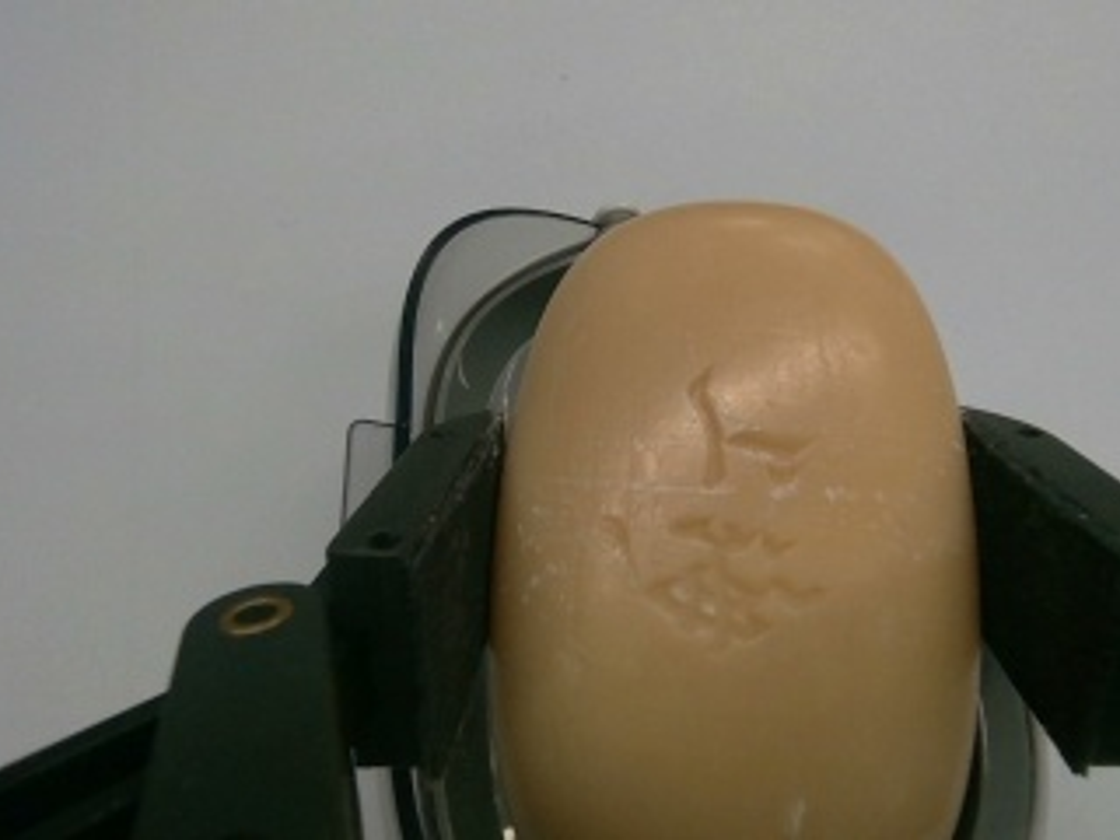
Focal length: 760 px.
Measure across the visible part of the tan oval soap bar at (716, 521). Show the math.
True span ~ 5.3 cm
Edges: (502, 521), (971, 521)
Apparent span = 971 - 502 = 469 px
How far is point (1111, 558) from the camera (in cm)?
6.8
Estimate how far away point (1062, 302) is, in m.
0.201
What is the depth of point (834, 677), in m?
0.074
